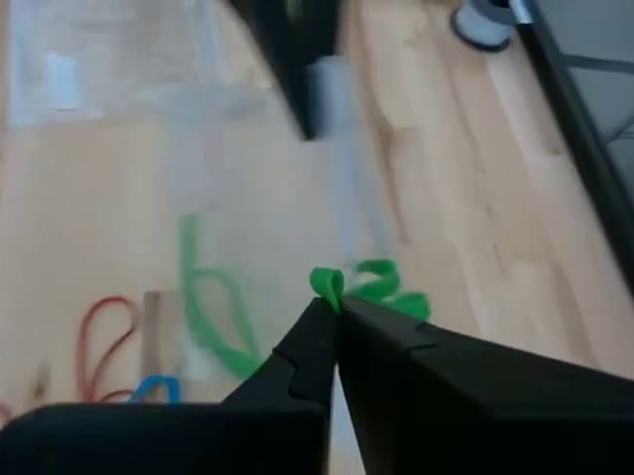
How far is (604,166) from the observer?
377 millimetres

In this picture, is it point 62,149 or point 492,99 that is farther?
point 492,99

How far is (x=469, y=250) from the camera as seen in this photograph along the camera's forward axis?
32.5 cm

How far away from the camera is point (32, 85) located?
291 millimetres

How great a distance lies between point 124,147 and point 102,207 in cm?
4.9

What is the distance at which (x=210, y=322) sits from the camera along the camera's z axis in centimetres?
25.3

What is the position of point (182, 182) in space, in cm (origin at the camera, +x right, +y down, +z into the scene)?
(-9.2, -3.7, 28.8)

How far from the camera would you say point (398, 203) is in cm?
32.7

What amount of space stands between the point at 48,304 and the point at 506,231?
0.322 meters

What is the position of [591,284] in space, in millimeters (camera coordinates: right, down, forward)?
(210, 36, 339)

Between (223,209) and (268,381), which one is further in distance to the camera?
(223,209)

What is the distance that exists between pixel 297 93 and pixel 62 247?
0.676 ft

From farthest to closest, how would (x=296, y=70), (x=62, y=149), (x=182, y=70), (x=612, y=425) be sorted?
(x=182, y=70) → (x=62, y=149) → (x=296, y=70) → (x=612, y=425)

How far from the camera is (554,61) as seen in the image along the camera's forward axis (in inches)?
16.84

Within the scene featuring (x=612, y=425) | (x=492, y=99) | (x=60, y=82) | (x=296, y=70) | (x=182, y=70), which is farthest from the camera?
(x=492, y=99)

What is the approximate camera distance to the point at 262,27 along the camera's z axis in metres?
0.109

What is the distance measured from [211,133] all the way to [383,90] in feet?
0.519

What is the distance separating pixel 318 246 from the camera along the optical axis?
0.294 meters

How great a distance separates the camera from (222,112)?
1.055ft

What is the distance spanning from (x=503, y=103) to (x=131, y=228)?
346 mm

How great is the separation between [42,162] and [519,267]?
1.129 ft

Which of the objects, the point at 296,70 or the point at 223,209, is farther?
the point at 223,209

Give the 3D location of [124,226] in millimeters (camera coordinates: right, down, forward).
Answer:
(-122, -7, 264)
